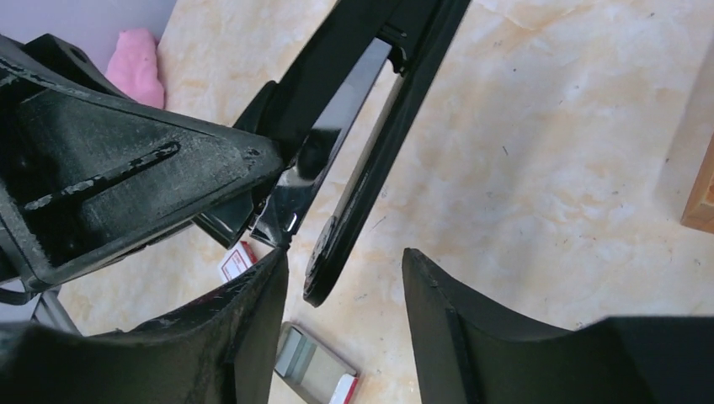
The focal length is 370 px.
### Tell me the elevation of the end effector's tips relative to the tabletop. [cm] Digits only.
11.6

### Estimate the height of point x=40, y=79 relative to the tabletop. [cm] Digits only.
21.0

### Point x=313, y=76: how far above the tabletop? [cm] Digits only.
15.0

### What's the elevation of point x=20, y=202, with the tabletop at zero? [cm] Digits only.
20.5

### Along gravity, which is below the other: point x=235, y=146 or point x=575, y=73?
point x=575, y=73

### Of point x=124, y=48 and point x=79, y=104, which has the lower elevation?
point x=124, y=48

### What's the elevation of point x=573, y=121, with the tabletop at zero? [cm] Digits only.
0.0

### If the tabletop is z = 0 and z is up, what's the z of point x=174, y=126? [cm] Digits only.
17.8

